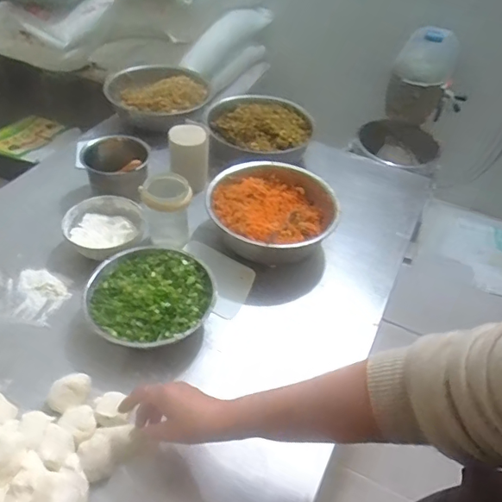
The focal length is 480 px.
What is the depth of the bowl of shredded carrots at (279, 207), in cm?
91.8
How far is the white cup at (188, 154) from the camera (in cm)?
101.3
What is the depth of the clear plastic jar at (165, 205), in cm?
87.1
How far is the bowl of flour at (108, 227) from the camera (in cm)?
86.8
